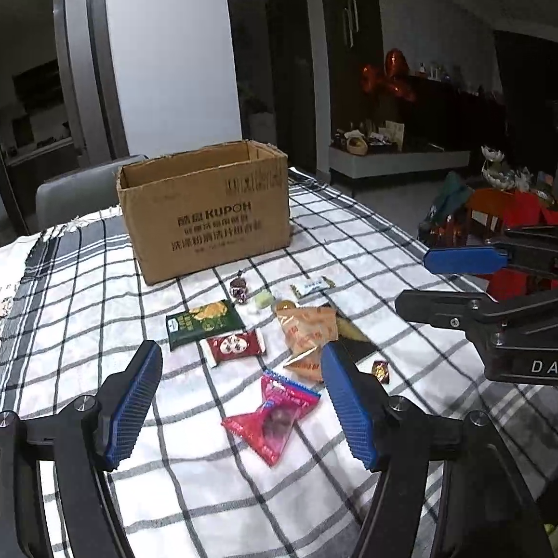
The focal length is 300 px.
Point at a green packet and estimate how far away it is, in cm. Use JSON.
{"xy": [204, 323], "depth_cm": 33.7}
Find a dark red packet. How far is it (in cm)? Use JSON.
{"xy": [238, 347], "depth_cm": 29.6}
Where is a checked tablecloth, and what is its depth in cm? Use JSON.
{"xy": [110, 289], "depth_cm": 42.6}
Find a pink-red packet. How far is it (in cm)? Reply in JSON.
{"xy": [274, 419], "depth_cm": 22.2}
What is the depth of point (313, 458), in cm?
20.5
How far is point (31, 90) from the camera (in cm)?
234.3
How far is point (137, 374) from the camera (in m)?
0.09
